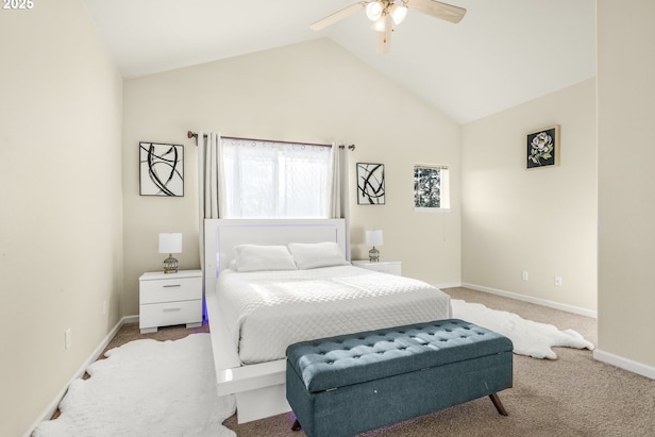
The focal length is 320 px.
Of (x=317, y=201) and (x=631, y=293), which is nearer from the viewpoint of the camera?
(x=631, y=293)

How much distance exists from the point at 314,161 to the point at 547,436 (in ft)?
11.9

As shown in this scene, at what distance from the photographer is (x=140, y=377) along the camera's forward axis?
230 cm

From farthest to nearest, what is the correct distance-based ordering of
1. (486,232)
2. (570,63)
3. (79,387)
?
(486,232) → (570,63) → (79,387)

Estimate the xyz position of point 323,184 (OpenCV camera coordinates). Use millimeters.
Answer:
(-52, -473, 4481)

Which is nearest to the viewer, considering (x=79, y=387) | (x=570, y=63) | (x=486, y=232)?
(x=79, y=387)

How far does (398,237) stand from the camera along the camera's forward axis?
16.4ft

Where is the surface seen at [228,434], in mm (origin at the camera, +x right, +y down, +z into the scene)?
(-522, 1135, 1677)

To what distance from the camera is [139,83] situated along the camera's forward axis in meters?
3.70

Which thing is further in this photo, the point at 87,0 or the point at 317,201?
the point at 317,201

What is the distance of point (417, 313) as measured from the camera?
2.32 meters

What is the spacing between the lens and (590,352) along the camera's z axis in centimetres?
277

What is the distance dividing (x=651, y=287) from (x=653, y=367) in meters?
0.57

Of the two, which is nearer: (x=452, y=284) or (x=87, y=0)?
(x=87, y=0)

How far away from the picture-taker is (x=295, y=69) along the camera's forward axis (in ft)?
14.4

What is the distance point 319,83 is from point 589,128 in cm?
333

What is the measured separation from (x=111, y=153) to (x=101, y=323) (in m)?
1.63

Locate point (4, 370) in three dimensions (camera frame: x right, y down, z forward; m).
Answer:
(-1.46, 0.69, 1.44)

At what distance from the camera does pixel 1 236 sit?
4.72 feet

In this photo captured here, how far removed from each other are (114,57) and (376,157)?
3391mm

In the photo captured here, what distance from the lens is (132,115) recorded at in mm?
3658

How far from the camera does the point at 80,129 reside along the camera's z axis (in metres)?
2.37

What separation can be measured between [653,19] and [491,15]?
1.39 m
